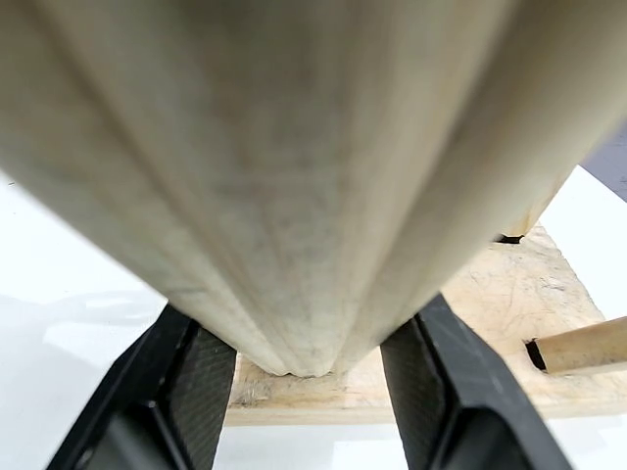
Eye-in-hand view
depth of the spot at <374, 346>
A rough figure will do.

Maybe 8 cm.

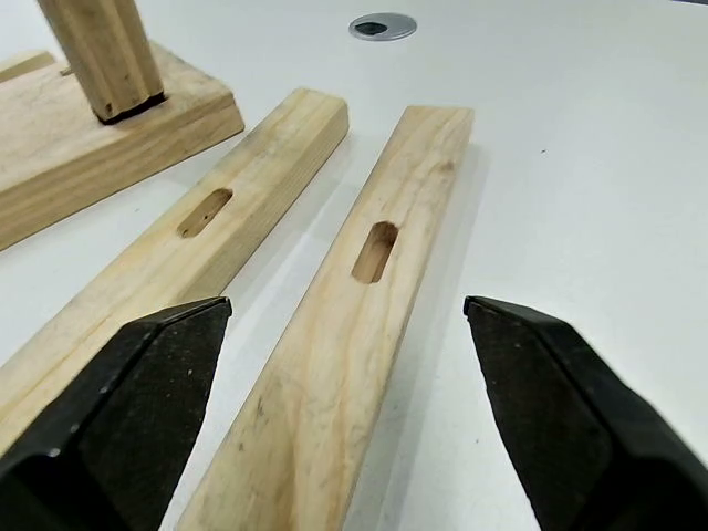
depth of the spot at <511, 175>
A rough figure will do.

Maybe 18 cm.

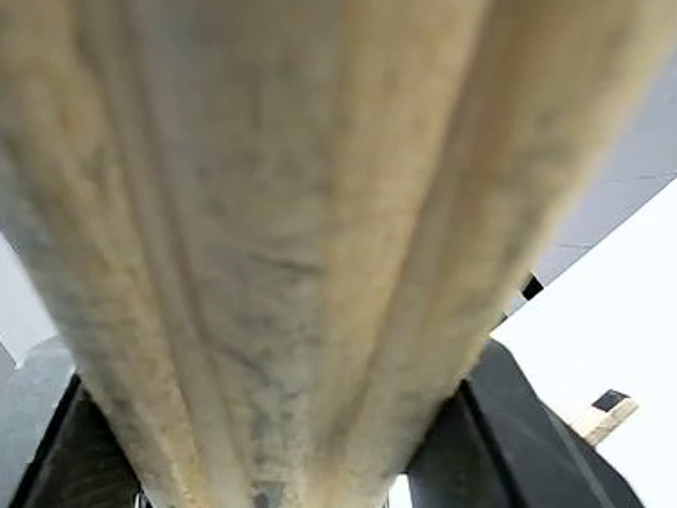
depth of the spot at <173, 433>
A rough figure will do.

Maybe 6 cm.

